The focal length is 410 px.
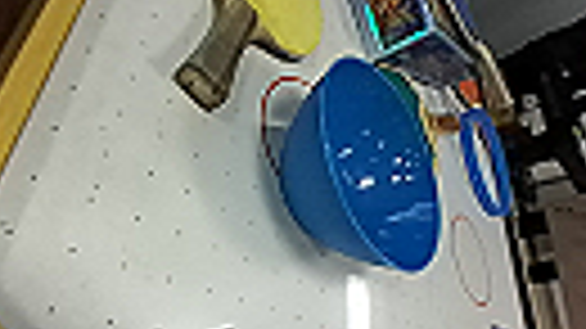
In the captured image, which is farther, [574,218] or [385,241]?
[574,218]

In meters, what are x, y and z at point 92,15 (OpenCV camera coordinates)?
(-0.113, -0.084, 0.233)

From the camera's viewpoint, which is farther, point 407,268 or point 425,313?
point 425,313

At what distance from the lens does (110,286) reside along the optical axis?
7.62 inches

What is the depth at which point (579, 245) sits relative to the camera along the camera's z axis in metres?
1.88

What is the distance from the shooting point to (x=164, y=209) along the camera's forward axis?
229 millimetres

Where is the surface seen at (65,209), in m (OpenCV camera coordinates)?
(-0.106, 0.021, 0.189)

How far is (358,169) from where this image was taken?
37.9cm

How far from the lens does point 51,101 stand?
0.20 meters

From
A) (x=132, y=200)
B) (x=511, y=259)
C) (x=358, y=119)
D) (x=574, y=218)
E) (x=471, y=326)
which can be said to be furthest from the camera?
(x=574, y=218)

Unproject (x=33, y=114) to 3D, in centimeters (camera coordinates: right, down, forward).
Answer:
(-12.1, -2.3, 19.2)

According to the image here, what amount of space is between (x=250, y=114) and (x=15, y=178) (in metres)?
0.17

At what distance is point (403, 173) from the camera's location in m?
0.37

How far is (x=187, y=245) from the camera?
23.3 centimetres

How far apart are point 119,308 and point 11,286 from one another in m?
0.05

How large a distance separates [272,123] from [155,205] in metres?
0.13

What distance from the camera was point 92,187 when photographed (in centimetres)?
20.2

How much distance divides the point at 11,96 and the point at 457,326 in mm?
480

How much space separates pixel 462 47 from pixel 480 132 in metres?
0.29

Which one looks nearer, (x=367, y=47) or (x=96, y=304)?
(x=96, y=304)

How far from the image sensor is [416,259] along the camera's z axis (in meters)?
0.30

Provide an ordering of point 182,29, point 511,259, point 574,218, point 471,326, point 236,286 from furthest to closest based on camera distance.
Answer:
point 574,218
point 511,259
point 471,326
point 182,29
point 236,286

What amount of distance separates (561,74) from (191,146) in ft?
7.05
